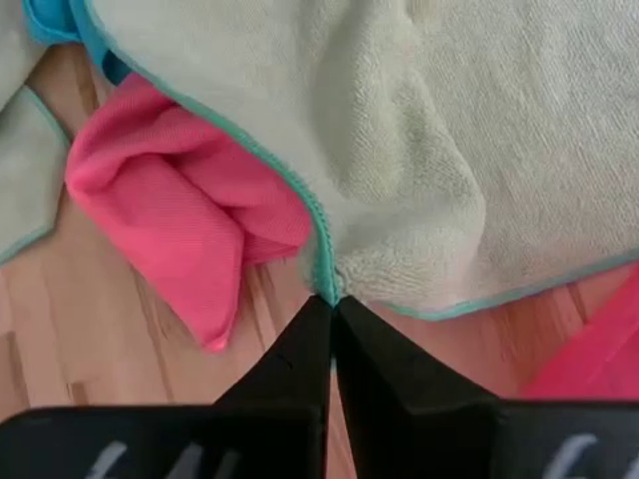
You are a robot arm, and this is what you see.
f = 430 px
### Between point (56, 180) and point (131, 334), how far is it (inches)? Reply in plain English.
Close to 5 in.

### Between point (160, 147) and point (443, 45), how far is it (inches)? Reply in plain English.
Close to 7 in.

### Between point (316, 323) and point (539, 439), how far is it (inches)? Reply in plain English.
Close to 2 in.

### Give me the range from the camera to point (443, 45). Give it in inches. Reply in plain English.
It's about 10 in away.

